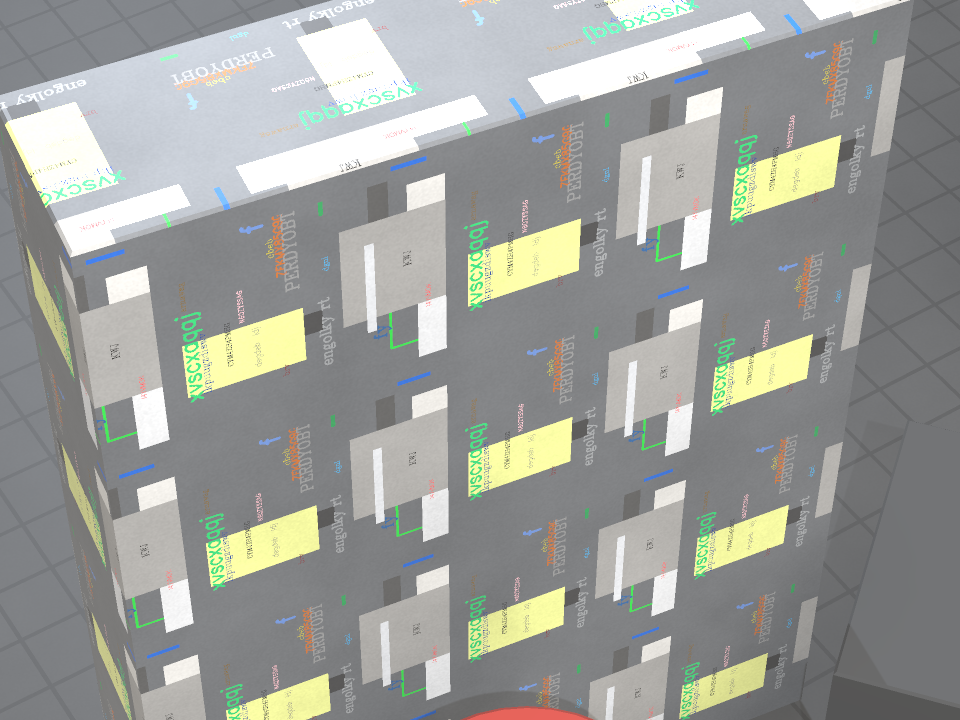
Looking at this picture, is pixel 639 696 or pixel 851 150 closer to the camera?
pixel 851 150

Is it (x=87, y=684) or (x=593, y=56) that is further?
(x=87, y=684)

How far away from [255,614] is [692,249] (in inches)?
5.73

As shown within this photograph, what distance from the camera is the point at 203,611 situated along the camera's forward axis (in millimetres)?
649

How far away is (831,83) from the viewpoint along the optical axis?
0.612 metres

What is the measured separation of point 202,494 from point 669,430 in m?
0.134

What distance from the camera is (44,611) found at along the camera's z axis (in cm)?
83.5

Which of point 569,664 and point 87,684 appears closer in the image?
point 569,664

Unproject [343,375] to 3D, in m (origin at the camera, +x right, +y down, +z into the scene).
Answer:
(-0.032, 0.004, 0.609)

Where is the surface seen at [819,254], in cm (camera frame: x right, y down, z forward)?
(8.7, -2.7, 65.6)

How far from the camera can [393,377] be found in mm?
618

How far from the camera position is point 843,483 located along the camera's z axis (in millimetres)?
873

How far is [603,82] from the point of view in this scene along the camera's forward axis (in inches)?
22.93

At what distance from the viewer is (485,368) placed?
0.630m

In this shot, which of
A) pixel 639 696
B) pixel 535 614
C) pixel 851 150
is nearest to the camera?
pixel 851 150

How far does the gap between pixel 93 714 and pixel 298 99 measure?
0.296m

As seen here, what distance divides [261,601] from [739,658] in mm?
183

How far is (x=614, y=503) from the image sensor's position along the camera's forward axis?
2.275ft

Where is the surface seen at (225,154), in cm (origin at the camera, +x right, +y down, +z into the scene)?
(-5.6, -4.5, 56.6)

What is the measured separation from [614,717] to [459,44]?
25.7cm

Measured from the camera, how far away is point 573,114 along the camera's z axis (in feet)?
1.907

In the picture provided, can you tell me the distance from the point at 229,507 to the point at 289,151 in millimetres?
102

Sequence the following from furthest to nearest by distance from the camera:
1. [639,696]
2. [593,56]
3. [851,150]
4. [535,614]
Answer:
[639,696]
[535,614]
[851,150]
[593,56]
